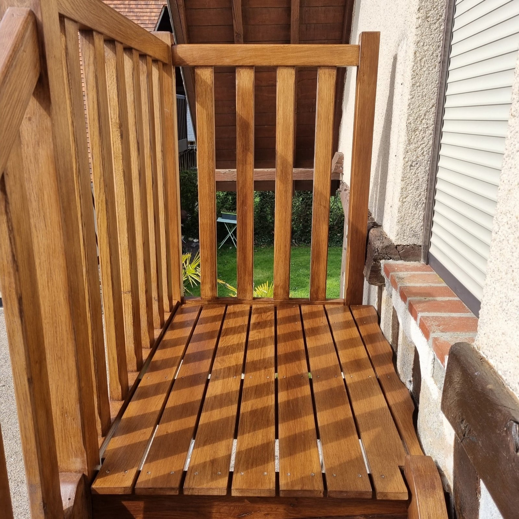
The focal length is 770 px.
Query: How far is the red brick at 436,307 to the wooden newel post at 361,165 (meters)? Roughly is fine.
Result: approx 0.78 meters
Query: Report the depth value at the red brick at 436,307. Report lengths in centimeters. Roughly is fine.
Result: Approximately 214 centimeters.
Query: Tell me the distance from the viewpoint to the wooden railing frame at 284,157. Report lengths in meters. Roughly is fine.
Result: The camera is 2.79 meters from the wooden railing frame at 284,157.
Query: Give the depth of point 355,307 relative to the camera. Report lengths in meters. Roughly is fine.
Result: 2.87 meters, roughly.
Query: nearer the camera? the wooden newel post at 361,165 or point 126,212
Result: Point 126,212 is nearer.
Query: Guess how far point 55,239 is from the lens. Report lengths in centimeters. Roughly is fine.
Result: 176 centimeters.
